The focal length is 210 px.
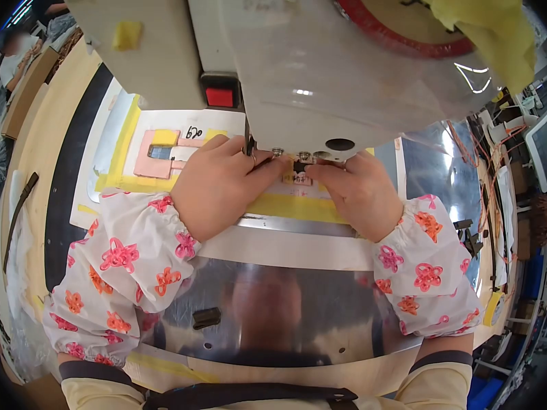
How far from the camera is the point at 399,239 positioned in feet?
0.536

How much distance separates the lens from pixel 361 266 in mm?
217

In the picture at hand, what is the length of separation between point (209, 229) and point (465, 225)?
38.2 centimetres

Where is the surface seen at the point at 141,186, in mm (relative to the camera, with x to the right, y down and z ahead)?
(-153, -21, 207)

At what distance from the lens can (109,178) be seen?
0.204 metres

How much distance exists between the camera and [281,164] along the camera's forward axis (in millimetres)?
207

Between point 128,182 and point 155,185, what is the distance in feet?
0.134

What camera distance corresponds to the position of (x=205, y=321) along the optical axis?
7.43 inches

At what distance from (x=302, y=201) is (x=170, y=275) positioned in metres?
0.149

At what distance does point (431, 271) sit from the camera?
0.154m

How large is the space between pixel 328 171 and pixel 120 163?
9.61 inches

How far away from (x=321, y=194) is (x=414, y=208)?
0.102 meters

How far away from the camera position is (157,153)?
0.214 m

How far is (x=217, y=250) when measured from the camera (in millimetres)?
208

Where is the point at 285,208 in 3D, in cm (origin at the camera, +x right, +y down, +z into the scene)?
(1.3, 0.3, 21.9)

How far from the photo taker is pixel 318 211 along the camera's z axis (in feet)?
0.722

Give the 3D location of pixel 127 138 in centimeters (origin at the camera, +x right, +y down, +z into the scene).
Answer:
(-18.8, -8.4, 21.2)

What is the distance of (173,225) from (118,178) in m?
0.136
